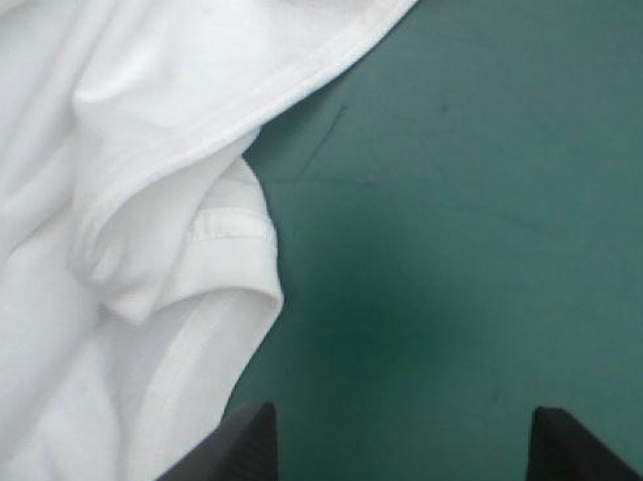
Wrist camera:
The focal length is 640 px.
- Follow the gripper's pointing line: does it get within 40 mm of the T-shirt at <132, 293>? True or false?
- false
